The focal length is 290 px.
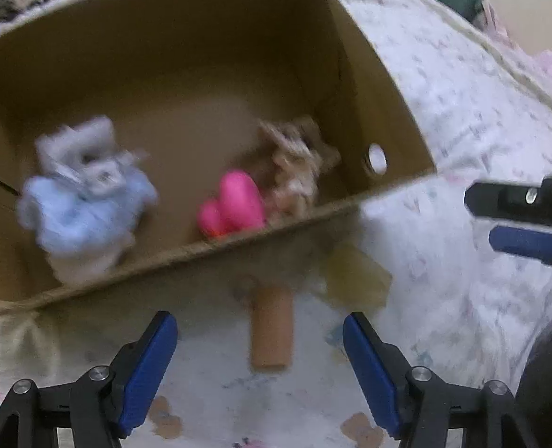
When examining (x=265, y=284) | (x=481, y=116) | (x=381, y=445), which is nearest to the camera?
(x=381, y=445)

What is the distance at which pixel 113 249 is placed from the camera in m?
0.16

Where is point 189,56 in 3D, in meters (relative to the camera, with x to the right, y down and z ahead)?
(-0.075, -0.152, 0.220)

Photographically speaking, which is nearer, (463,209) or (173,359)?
(173,359)

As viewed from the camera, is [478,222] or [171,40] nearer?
[171,40]

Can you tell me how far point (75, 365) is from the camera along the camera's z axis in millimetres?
135

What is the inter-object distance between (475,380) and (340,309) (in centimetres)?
11.8

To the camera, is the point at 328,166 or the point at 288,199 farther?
the point at 328,166

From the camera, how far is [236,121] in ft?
0.77

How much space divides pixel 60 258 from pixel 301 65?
25.5cm

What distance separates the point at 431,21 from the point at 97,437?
1029 mm

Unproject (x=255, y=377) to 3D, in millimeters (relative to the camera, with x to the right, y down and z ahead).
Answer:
(-11, 93, 158)

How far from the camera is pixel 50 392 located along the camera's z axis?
0.06 m

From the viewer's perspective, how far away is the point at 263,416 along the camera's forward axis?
144 mm

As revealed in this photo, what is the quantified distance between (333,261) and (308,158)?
73 millimetres

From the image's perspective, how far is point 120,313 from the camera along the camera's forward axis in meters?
0.16

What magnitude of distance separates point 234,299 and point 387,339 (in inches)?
4.19

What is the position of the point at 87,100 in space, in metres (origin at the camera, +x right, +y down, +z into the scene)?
(-0.164, -0.112, 0.200)

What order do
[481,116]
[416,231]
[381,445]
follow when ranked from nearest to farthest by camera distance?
[381,445]
[416,231]
[481,116]

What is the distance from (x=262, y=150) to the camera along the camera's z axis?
0.768 feet

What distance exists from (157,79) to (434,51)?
23.17 inches

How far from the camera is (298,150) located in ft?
0.62

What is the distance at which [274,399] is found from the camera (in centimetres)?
15.1
